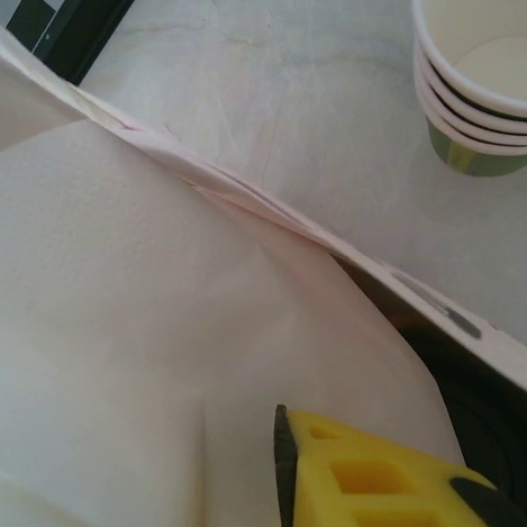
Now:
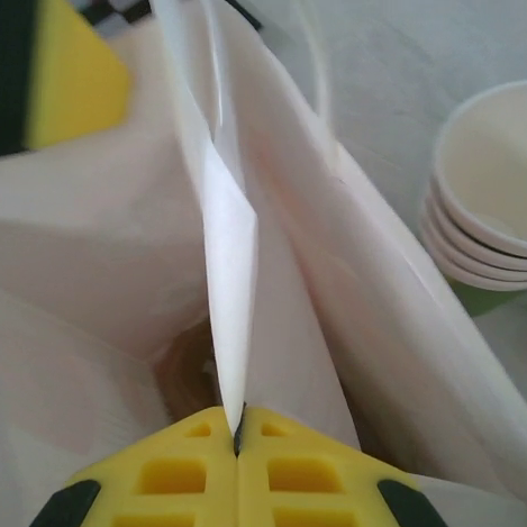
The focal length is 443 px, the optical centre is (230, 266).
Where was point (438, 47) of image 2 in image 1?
out of view
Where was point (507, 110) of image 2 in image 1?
out of view
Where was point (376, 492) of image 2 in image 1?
on the gripper
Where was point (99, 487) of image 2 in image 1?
on the gripper
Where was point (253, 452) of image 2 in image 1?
on the gripper
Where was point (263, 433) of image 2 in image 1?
on the gripper
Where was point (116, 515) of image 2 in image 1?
on the gripper
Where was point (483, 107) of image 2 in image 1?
out of view
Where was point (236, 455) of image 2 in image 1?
on the gripper
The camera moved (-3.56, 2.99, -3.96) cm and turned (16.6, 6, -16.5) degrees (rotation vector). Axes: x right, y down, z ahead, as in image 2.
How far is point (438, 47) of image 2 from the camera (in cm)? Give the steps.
Same point in image 1: out of view, so can't triangulate
Depth by eye ~ 41.7 cm
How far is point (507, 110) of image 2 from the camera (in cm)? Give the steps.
Same point in image 1: out of view, so can't triangulate
Depth by eye ~ 21.7 cm
